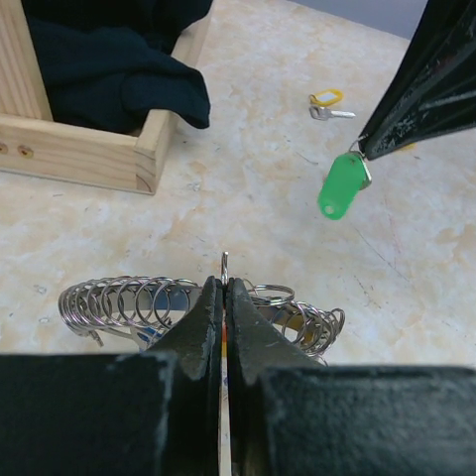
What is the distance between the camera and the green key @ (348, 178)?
23.2 cm.
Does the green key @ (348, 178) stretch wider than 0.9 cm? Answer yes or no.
Yes.
